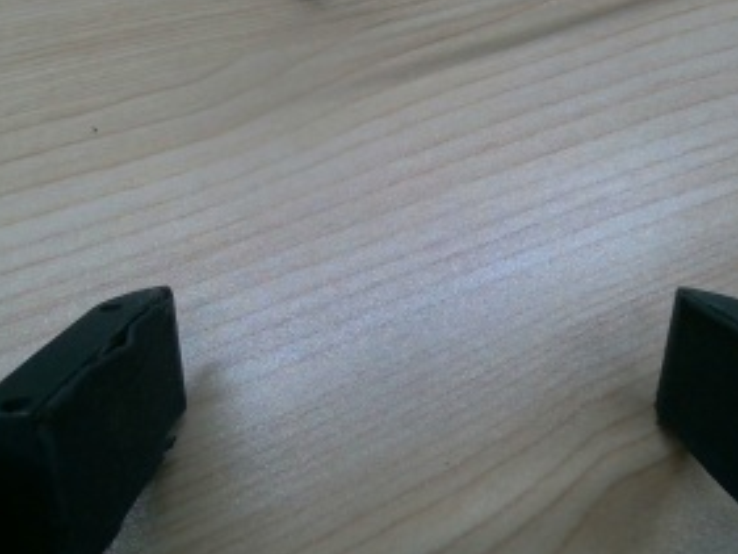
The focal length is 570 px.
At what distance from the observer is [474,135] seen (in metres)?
0.132

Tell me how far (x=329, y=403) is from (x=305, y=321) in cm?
1.7

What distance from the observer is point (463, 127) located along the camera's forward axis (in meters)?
0.133

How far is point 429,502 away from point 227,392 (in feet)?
0.132

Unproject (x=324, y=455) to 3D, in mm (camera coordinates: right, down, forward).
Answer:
(-8, 31, 98)

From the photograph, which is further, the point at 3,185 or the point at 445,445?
the point at 3,185

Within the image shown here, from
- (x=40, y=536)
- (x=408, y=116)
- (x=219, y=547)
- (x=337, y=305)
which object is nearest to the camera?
(x=40, y=536)

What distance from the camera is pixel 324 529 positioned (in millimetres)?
92

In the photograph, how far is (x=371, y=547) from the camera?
3.57 inches

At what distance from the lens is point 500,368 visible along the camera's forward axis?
4.14 inches

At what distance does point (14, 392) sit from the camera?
0.062m

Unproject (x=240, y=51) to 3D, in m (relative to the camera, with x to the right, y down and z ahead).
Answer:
(-0.033, -0.057, 0.144)

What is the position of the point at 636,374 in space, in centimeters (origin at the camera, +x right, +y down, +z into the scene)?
(4.9, 1.8, 10.5)

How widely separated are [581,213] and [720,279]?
3.0cm

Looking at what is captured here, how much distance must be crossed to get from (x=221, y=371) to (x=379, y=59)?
87 millimetres

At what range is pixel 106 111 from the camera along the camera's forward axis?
0.439 ft

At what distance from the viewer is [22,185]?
0.124 m

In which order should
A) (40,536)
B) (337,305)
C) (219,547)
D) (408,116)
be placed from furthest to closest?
(408,116), (337,305), (219,547), (40,536)

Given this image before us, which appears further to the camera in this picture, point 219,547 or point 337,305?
point 337,305

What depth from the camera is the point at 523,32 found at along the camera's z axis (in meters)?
0.148

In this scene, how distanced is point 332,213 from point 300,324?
0.085ft

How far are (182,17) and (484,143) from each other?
8.7cm

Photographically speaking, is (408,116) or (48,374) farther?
(408,116)
